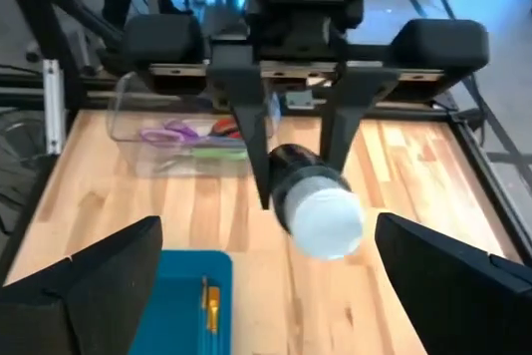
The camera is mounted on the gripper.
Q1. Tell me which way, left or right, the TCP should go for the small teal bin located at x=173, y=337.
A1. Left

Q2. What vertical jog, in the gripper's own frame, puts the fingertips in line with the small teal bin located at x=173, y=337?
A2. Down by 262 mm

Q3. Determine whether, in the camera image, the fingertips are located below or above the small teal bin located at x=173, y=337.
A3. Above

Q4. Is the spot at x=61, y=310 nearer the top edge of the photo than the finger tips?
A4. No

